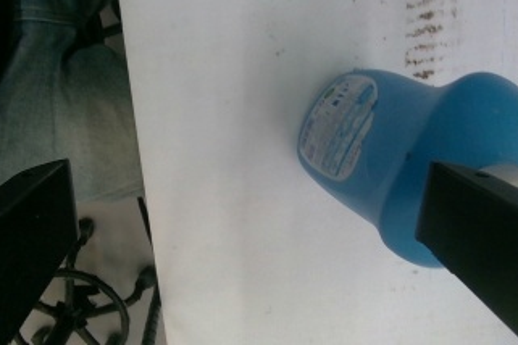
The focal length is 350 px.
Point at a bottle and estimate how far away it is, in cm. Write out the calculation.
Pixel: (388, 144)
Opposite edges: (355, 210), (490, 74)
Apparent size = sqrt((490 - 355)^2 + (210 - 74)^2) = 192 px
Actual size ≈ 8.1 cm
Depth = focal length * actual size / apparent size = 350 * 8.1 / 192 = 14.8 cm
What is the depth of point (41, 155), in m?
0.37
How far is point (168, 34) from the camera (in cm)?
27.7
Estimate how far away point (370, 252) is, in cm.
31.5
